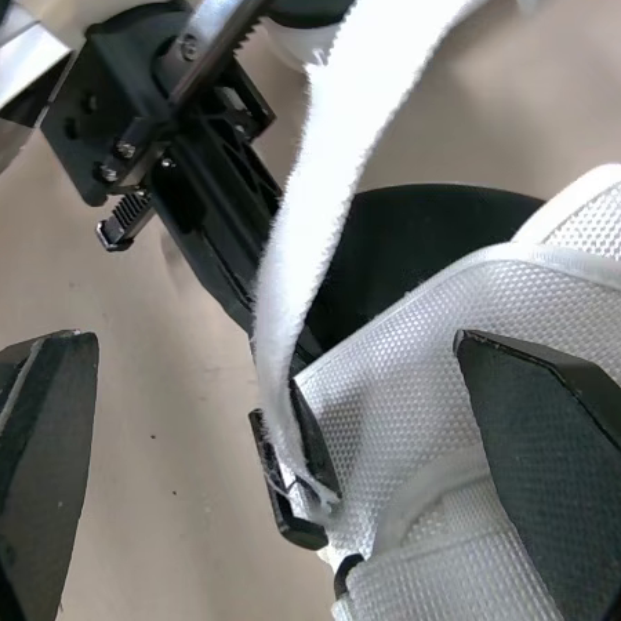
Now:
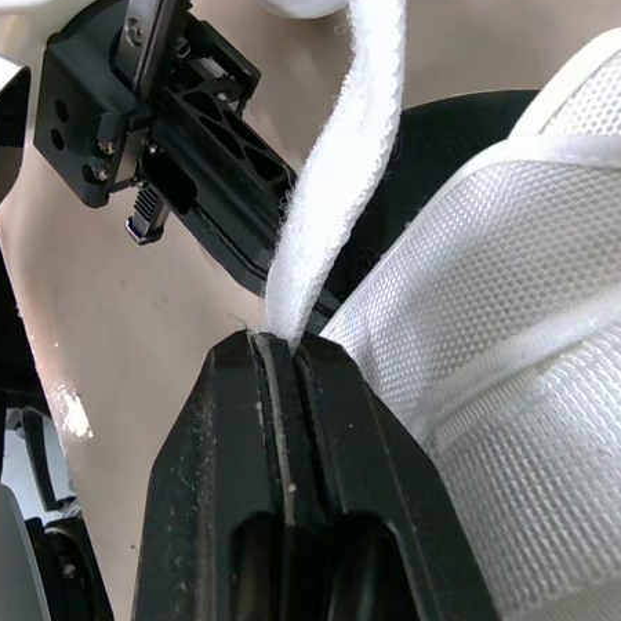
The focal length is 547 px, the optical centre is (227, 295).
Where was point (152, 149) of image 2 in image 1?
[165, 163]
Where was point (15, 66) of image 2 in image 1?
[64, 48]
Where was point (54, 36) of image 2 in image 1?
[95, 27]
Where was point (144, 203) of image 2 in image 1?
[125, 211]
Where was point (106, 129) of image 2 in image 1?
[137, 132]
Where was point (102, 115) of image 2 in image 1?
[136, 118]
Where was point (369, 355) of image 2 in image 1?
[368, 412]
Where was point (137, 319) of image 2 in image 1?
[82, 328]
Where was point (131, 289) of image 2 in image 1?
[81, 295]
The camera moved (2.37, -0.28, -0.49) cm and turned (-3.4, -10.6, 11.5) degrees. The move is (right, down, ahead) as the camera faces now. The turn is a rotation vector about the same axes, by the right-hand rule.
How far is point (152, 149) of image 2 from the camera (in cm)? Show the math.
In image 1: (165, 163)
Lens distortion: small
Corrected for the turn = (165, 163) rotated by (3.4, 10.6, -11.5) degrees = (237, 135)
Disparity in x = 237 - 152 = 85 px
Pixels from centre = 237 - 227 = 10 px
Depth = (focal length * move right - pixels from centre * move ahead) / disparity = (547 * 2.37 - 10 * (-0.49)) / 85 = (1296.39 - (-4.9)) / 85 = 1301.29 / 85 = 15.3 cm
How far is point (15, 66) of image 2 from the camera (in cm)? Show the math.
In image 1: (64, 48)
Lens distortion: small
Corrected for the turn = (64, 48) rotated by (3.4, 10.6, -11.5) degrees = (118, 47)
Disparity in x = 118 - 15 = 103 px
Pixels from centre = 118 - 227 = -109 px
Depth = (focal length * move right - pixels from centre * move ahead) / disparity = (547 * 2.37 - (-109) * (-0.49)) / 103 = (1296.39 - 53.41) / 103 = 1242.98 / 103 = 12.1 cm
